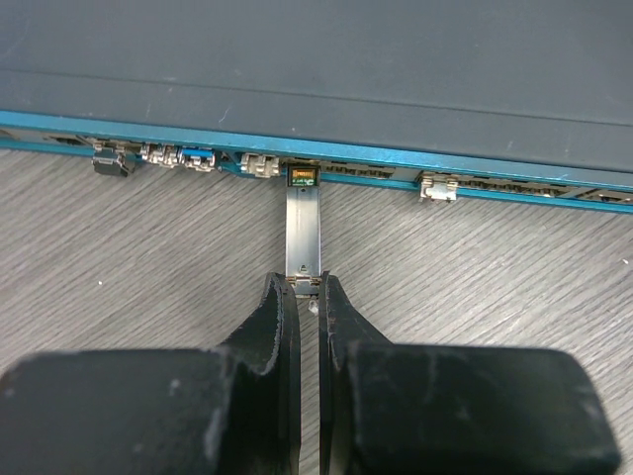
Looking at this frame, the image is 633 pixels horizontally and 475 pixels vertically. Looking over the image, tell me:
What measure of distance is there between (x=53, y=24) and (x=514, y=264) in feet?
0.675

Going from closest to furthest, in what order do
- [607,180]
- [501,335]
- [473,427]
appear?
[473,427], [607,180], [501,335]

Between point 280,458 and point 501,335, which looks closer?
point 280,458

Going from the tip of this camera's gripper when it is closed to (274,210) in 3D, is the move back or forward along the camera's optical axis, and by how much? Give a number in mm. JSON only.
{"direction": "forward", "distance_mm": 24}

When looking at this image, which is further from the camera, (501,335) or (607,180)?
(501,335)

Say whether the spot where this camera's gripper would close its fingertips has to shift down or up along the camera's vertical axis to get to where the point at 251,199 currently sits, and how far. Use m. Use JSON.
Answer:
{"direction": "up", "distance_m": 0.036}

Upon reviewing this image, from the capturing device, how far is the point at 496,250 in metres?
0.167

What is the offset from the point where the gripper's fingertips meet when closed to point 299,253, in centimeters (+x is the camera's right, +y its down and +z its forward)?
(-0.4, -1.3, 0.1)

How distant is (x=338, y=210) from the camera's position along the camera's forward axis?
0.565ft

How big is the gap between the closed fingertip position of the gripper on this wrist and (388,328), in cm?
4.1

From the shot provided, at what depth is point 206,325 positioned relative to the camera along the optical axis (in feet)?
0.551

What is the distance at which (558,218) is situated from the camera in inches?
6.60

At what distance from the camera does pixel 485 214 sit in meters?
0.169

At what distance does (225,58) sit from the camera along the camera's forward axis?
138 mm

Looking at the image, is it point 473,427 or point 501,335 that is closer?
point 473,427

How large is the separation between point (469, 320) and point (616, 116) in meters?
0.091

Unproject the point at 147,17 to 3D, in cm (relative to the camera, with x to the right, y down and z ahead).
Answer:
(-6.3, -8.2, 14.2)

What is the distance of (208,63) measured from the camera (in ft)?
0.453

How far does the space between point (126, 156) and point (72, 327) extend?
3.12 inches

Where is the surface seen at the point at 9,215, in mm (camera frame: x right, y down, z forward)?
(-143, -11, 179)

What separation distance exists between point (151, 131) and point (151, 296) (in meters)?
0.074

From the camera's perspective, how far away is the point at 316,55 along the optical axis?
13.7 cm

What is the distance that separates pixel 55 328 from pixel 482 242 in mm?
191

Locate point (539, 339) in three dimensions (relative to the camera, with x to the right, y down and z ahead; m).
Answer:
(0.093, 0.042, 0.161)

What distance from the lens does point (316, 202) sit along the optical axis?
154 millimetres

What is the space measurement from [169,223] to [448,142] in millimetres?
122

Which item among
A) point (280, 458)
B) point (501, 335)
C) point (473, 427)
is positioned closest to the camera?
point (473, 427)
